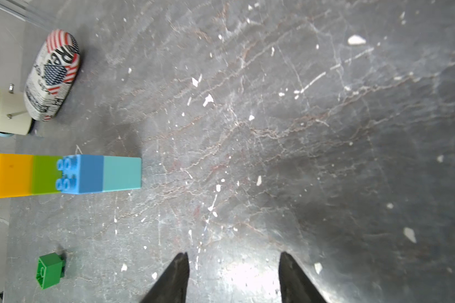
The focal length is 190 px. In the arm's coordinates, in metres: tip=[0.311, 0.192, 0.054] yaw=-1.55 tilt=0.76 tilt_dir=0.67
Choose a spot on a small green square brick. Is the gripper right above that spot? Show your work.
Small green square brick: pixel (46, 173)
Where the gripper would land: (266, 238)
Gap right in the image ≈ -0.173 m
Gap up in the image ≈ 0.042 m
Image right, in the arm's axes = (cos(yaw), sin(yaw)) = (cos(-1.55), sin(-1.55)) = (0.021, -1.000)
Image up, in the arm's axes = (-sin(yaw), cos(yaw)) = (1.000, 0.021)
Move = gap right × image right + gap up × image up = -0.173 × (0.021, -1.000) + 0.042 × (1.000, 0.021) = (0.038, 0.174) m
Target = tip + move = (0.311, 0.192) + (0.038, 0.174) = (0.349, 0.366) m
Distance to move = √(0.038² + 0.174²) = 0.178 m
Lined up (within 0.02 m)? 0.178 ≥ 0.02, so no
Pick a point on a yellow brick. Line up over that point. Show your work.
Yellow brick: pixel (14, 172)
Where the gripper would land: (266, 238)
Gap right in the image ≈ -0.173 m
Gap up in the image ≈ 0.042 m
Image right, in the arm's axes = (cos(yaw), sin(yaw)) = (cos(-1.55), sin(-1.55)) = (0.021, -1.000)
Image up, in the arm's axes = (-sin(yaw), cos(yaw)) = (1.000, 0.021)
Move = gap right × image right + gap up × image up = -0.173 × (0.021, -1.000) + 0.042 × (1.000, 0.021) = (0.038, 0.174) m
Target = tip + move = (0.311, 0.192) + (0.038, 0.174) = (0.349, 0.366) m
Distance to move = √(0.038² + 0.174²) = 0.178 m
Lined up before moving (within 0.02 m)? 0.178 ≥ 0.02, so no
